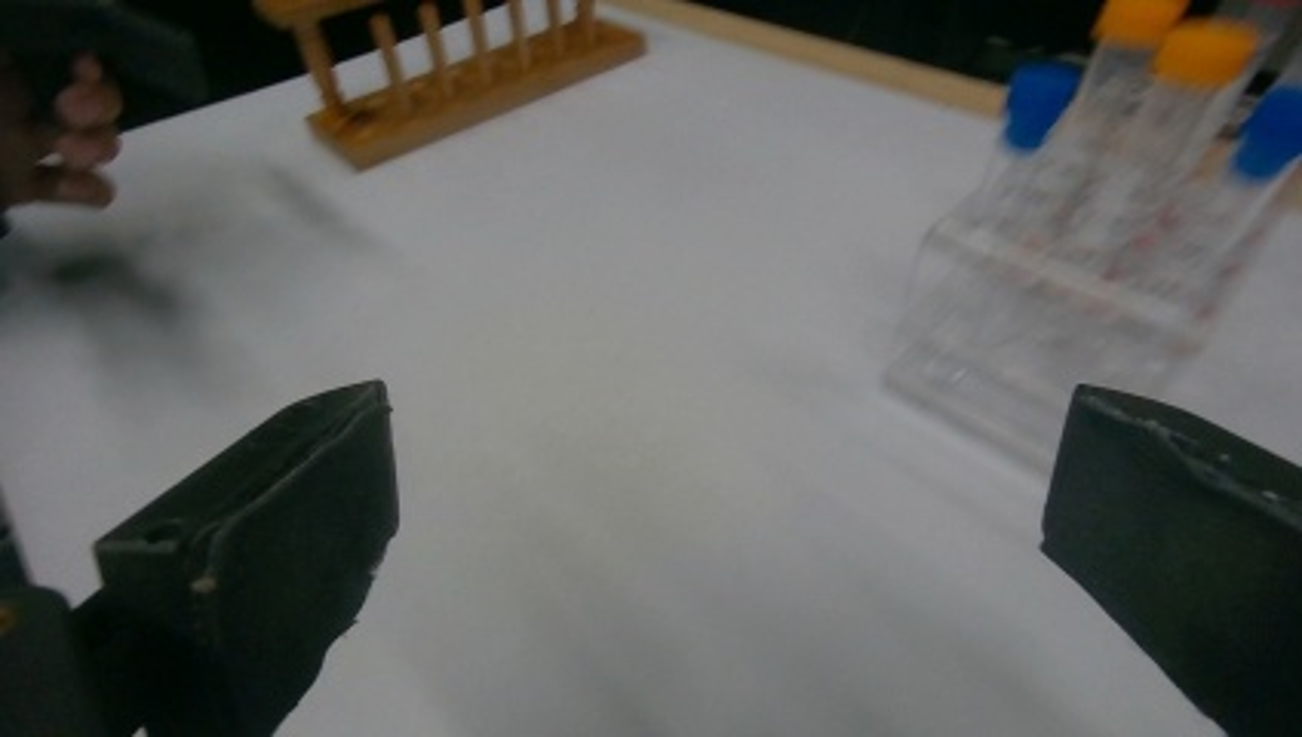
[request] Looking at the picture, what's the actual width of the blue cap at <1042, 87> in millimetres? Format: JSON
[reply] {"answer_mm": 14}
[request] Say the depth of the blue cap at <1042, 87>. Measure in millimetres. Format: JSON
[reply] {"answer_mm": 179}
